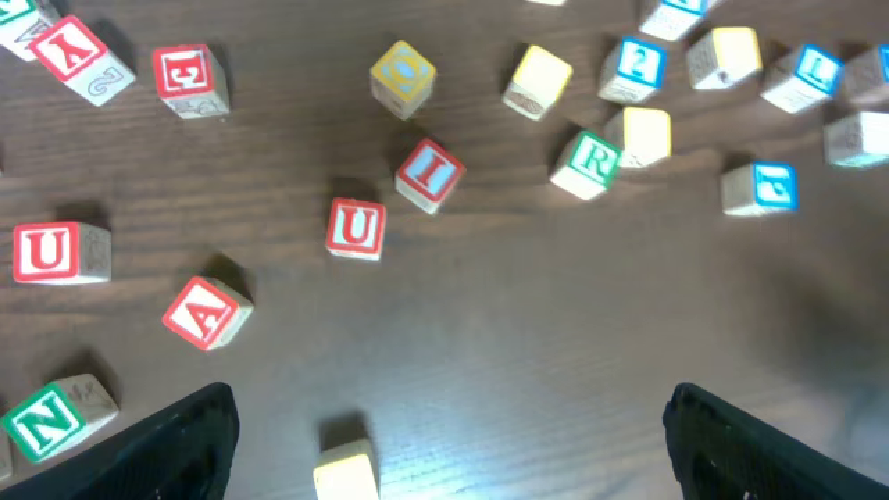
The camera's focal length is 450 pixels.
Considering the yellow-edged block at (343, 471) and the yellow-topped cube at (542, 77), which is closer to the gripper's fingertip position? The yellow-edged block.
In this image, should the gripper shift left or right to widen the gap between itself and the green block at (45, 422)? Right.
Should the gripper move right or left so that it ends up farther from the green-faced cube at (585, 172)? Left.
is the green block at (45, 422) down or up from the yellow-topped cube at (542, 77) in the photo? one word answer Down.
